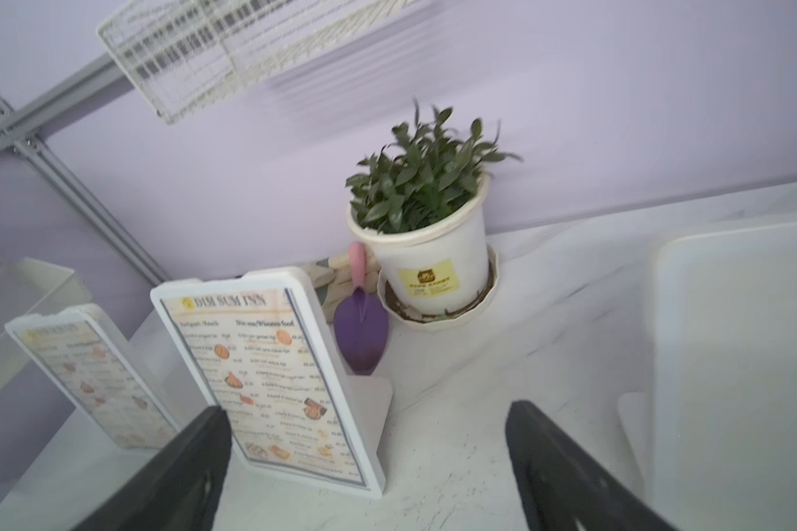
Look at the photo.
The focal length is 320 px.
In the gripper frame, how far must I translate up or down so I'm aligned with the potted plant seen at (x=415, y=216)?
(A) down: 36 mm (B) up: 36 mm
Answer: (A) down: 36 mm
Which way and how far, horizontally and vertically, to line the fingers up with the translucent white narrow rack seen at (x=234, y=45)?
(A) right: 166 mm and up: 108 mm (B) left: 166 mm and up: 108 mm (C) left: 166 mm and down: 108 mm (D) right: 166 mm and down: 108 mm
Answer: (B) left: 166 mm and up: 108 mm
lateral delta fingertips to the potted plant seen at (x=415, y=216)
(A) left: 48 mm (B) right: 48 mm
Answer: (B) right: 48 mm
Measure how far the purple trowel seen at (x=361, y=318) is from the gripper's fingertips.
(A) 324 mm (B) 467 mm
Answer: (A) 324 mm
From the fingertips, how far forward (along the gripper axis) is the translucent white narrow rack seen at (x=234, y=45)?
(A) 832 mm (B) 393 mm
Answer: (B) 393 mm
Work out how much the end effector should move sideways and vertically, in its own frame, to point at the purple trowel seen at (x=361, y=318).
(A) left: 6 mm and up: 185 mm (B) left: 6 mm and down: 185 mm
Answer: (B) left: 6 mm and down: 185 mm
